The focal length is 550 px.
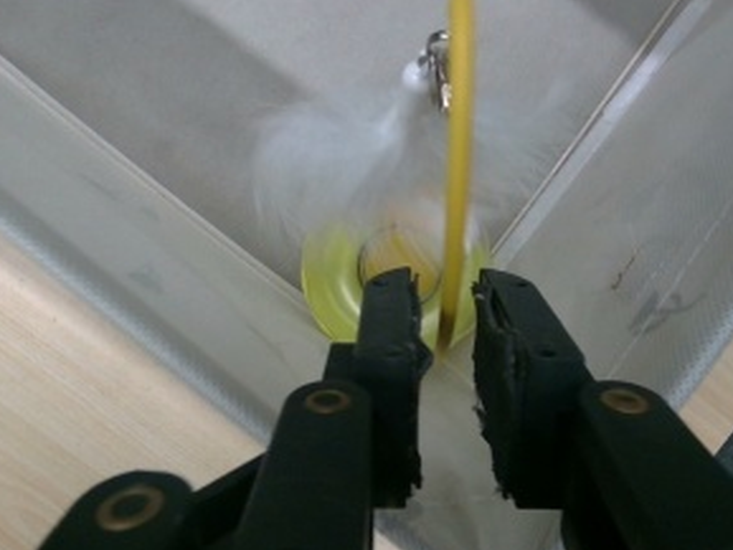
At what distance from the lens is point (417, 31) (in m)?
0.294

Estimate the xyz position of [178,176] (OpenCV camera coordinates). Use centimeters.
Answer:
(-10.0, -5.3, 30.0)

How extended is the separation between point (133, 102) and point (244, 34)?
70 mm

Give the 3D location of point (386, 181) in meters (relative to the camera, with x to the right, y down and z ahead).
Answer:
(0.011, -0.050, 0.292)

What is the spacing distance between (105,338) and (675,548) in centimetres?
31.3

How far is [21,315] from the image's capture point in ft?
1.019

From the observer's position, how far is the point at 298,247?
0.299 meters

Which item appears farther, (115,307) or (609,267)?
(609,267)

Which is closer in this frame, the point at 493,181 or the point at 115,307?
the point at 115,307

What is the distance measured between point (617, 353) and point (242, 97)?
23.8cm

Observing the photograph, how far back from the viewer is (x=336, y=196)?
0.295 m

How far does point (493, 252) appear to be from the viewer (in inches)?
11.57

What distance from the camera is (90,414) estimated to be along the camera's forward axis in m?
0.311

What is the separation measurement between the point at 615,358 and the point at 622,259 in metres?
0.049

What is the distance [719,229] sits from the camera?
0.413ft

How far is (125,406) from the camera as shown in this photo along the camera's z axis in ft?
1.018

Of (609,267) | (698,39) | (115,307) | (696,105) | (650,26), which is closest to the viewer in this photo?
(115,307)

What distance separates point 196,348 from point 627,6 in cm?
29.1

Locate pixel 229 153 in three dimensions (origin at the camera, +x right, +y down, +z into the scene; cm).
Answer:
(-7.2, -6.5, 29.9)

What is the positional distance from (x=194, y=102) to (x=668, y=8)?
0.259 meters

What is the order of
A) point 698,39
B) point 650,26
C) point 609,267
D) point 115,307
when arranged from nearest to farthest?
1. point 115,307
2. point 609,267
3. point 698,39
4. point 650,26

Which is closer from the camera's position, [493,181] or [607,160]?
[607,160]

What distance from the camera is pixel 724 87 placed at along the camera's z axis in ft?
0.596
